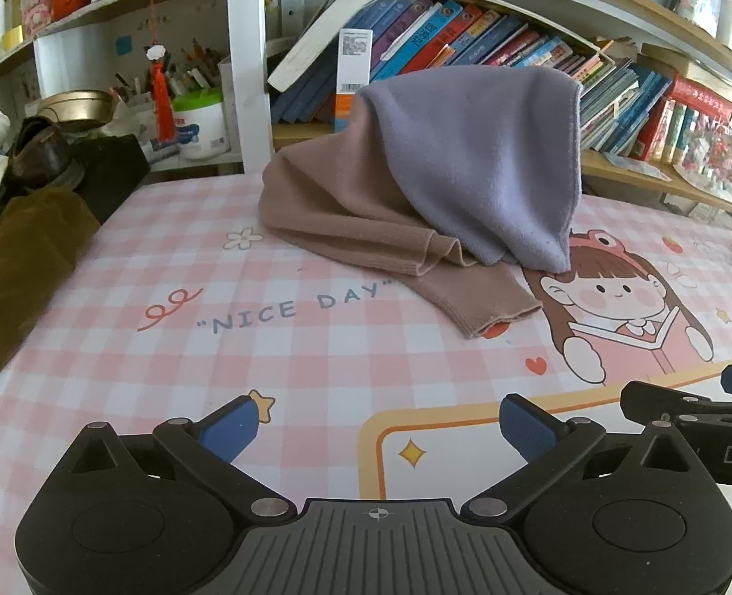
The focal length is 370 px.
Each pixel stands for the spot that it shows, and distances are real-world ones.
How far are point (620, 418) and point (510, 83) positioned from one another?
0.839 feet

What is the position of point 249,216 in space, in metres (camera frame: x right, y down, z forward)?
(-0.123, -0.086, 0.375)

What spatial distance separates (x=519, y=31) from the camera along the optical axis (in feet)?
1.260

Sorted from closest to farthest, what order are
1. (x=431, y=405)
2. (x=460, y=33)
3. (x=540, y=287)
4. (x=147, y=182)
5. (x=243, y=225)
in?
1. (x=431, y=405)
2. (x=540, y=287)
3. (x=243, y=225)
4. (x=460, y=33)
5. (x=147, y=182)

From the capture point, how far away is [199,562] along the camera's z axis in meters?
0.041

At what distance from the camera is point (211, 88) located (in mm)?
487

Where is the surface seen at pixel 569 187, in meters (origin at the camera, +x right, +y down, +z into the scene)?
(0.163, -0.090, 0.259)

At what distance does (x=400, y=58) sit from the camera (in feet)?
1.410

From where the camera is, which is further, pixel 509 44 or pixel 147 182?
pixel 147 182

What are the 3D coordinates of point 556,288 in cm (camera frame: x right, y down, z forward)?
(16.8, -0.9, 30.1)

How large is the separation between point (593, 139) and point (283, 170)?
0.497 metres

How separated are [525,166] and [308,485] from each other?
0.267m

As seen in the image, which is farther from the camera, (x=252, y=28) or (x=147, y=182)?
(x=147, y=182)

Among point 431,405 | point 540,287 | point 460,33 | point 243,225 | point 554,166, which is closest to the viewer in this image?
point 431,405

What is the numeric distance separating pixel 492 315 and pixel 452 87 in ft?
0.594

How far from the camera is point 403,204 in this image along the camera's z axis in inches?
11.83

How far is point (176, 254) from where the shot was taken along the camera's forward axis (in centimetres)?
32.6

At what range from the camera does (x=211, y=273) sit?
30.6cm

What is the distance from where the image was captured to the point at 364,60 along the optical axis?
39.0cm

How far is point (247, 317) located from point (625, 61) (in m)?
0.646

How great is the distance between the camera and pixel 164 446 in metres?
0.073

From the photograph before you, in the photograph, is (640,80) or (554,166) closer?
(554,166)

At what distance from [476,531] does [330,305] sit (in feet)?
0.771
